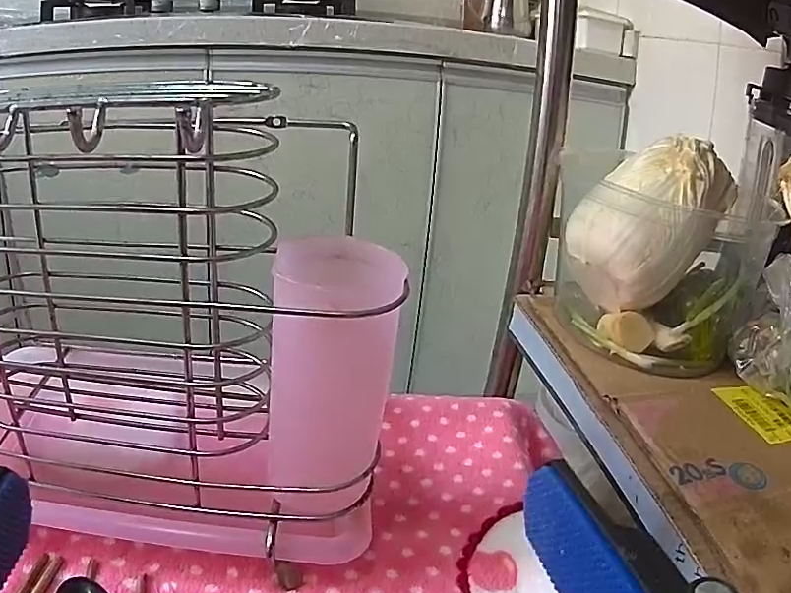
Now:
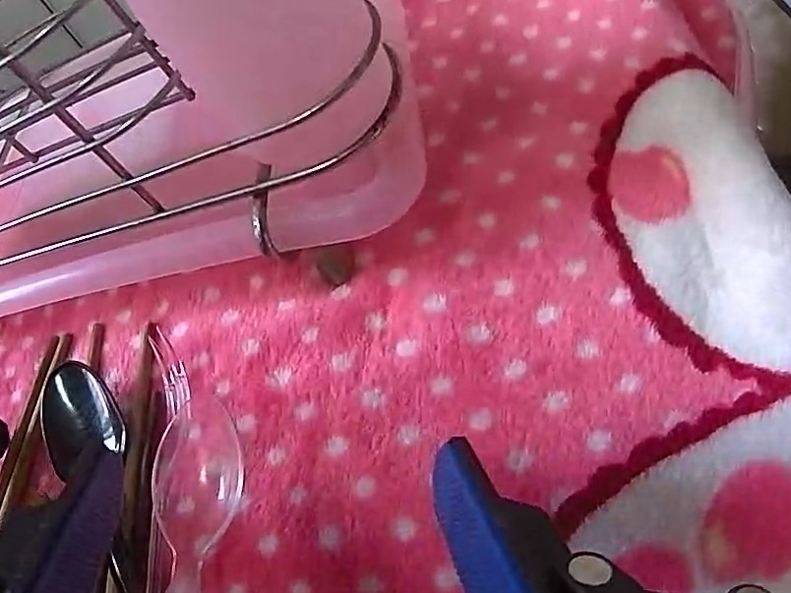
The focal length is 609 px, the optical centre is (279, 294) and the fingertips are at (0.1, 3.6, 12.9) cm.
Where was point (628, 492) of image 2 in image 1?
out of view
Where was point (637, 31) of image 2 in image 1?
[506, 482]
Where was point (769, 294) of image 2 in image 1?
out of view
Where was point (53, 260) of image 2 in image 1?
[82, 502]
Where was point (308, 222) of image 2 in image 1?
[295, 546]
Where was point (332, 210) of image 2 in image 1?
[314, 544]
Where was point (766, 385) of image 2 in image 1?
out of view
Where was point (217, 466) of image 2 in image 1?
out of view
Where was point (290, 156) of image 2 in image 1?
[296, 506]
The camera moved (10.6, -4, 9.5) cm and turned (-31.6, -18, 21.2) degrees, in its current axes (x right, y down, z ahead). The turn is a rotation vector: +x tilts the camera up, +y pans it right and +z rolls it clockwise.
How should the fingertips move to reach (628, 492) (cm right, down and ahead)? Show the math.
Same point in image 1: out of view, so can't triangulate
Depth ~ 12.8 cm
Right of the camera ~ 8.7 cm
Down from the camera ~ 4.9 cm
Offset = (right, down, depth) - fingertips = (8.7, 4.9, 12.8) - (0.1, 3.6, 12.9) = (8.6, 1.3, -0.1) cm
Would the fingertips close on that exact spot? no
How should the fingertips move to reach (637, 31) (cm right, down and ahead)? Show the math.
Same point in image 1: (506, 482)
Lens distortion: too large to triangulate
Depth ~ 18.6 cm
Right of the camera ~ 13.6 cm
Down from the camera ~ -10.0 cm
Offset = (right, down, depth) - fingertips = (13.6, -10.0, 18.6) - (0.1, 3.6, 12.9) = (13.5, -13.6, 5.7) cm
Would the fingertips close on that exact spot? no
